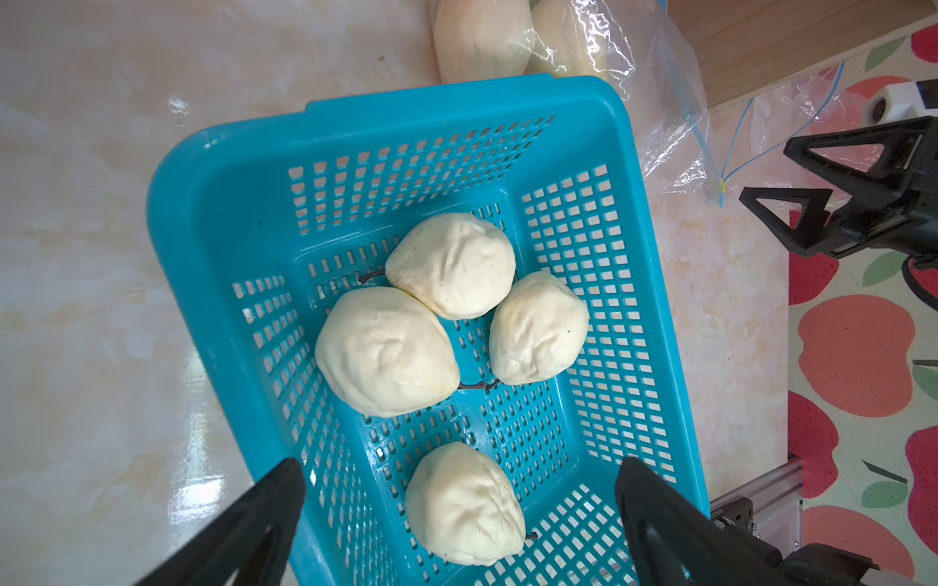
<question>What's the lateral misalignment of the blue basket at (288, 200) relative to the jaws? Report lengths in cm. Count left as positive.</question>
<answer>8.7</answer>
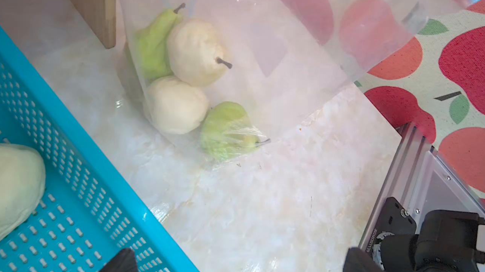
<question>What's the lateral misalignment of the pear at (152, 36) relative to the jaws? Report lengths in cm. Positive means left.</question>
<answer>9.3</answer>
